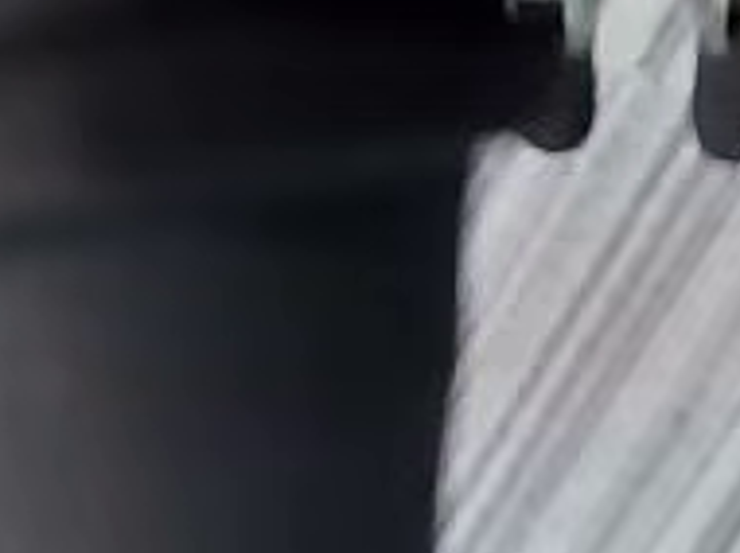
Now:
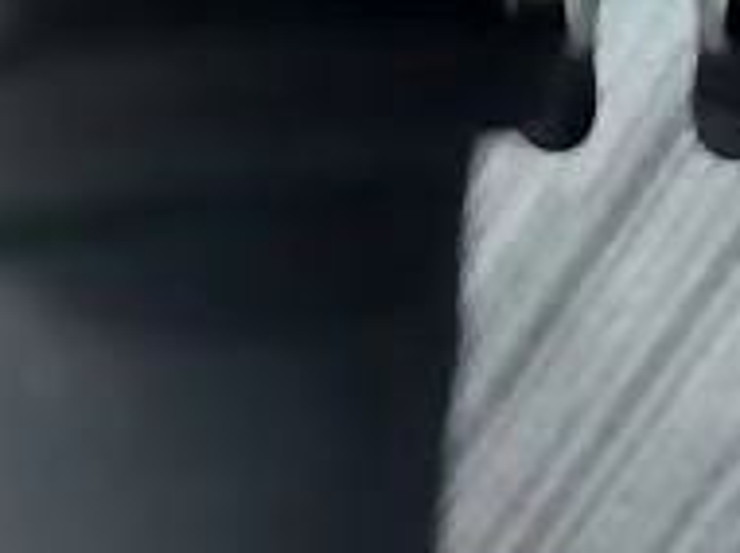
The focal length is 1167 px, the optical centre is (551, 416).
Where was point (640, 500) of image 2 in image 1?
out of view
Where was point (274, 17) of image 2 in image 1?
on the gripper
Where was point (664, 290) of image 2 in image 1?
out of view
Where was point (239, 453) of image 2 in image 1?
on the gripper
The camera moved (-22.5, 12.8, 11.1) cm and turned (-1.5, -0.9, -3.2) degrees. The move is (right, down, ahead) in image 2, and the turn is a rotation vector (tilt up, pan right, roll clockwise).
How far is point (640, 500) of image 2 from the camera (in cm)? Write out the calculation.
Match in image 1: out of view, so can't triangulate
Depth by eye ≈ 60.7 cm
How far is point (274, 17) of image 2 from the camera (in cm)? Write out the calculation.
Match in image 1: it moves with the camera, so can't triangulate
Depth by eye ≈ 4.7 cm
